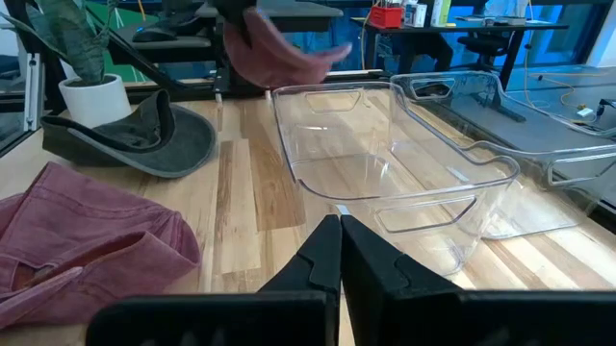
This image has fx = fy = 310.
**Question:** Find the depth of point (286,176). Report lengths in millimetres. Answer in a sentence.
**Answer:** Measured from the camera, point (286,176) is 418mm away.

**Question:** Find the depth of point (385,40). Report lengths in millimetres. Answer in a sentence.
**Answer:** Measured from the camera, point (385,40) is 2580mm away.

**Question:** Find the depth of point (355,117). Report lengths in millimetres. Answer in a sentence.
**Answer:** Measured from the camera, point (355,117) is 601mm away.

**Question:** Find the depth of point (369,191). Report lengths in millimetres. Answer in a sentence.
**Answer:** Measured from the camera, point (369,191) is 390mm away.

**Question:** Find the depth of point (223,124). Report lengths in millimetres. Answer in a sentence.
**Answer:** Measured from the camera, point (223,124) is 569mm away.

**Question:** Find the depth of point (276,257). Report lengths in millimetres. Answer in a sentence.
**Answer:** Measured from the camera, point (276,257) is 295mm away.

